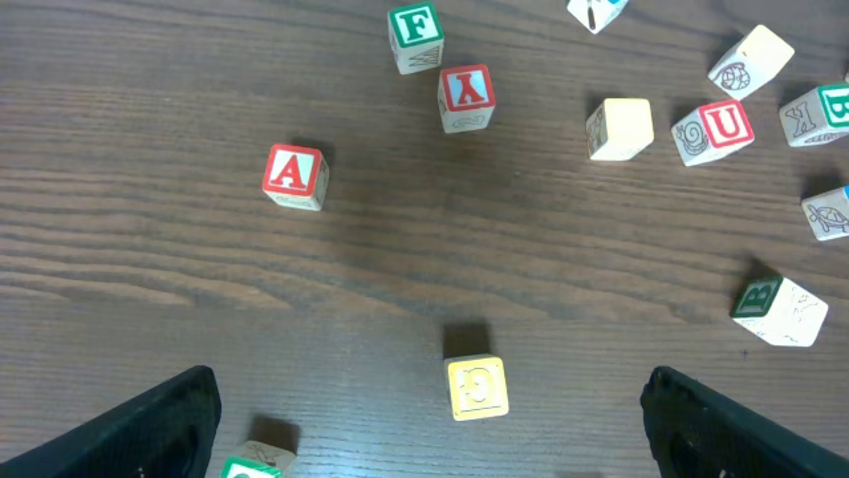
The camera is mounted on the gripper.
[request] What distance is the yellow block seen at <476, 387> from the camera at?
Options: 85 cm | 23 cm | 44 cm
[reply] 23 cm
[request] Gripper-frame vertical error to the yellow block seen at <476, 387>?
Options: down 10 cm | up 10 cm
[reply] down 10 cm
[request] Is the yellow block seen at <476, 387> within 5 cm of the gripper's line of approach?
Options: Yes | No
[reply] No
